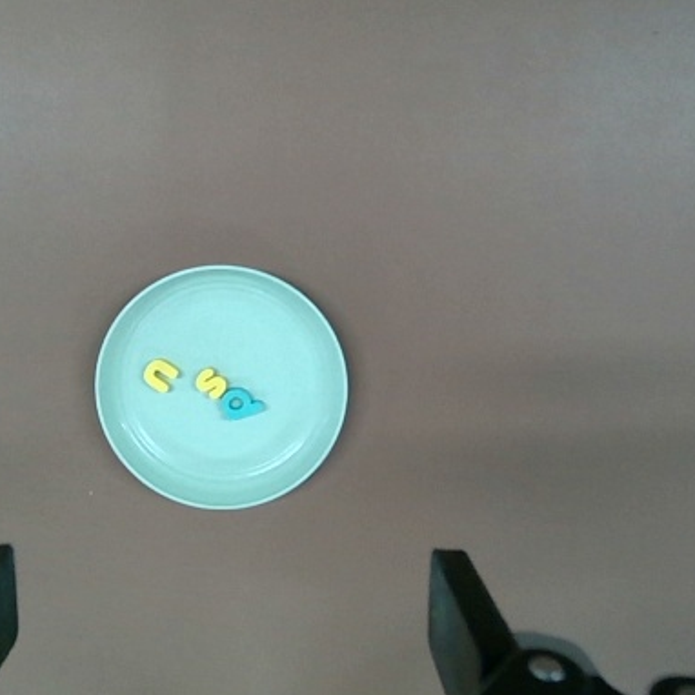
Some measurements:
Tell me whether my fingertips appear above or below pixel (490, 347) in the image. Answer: The fingertips appear below pixel (490, 347) in the image.
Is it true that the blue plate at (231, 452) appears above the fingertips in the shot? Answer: Yes.
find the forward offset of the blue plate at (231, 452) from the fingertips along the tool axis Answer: Looks like 41.0 cm.
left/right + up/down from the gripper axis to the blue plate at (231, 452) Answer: You'd move 2.2 cm left and 10.7 cm down.
